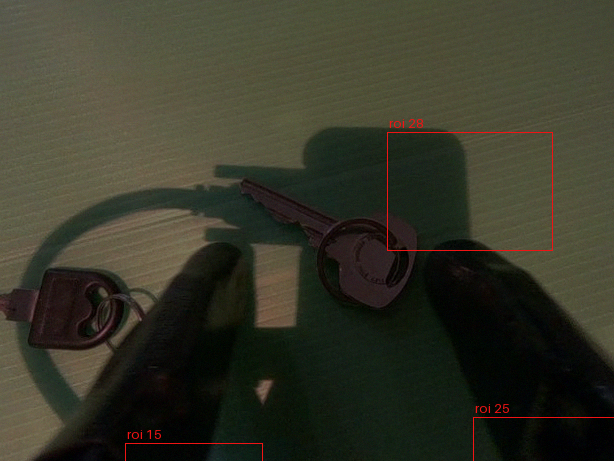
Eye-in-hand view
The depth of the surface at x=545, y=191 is 4.6 inches.
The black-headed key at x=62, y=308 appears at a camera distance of 4.0 inches.
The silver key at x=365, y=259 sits 4.0 inches from the camera.
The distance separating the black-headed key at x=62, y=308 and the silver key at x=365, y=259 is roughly 3.1 inches.
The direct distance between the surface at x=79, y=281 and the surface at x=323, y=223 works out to 2.6 inches.
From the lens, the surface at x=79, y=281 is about 4.1 inches away.
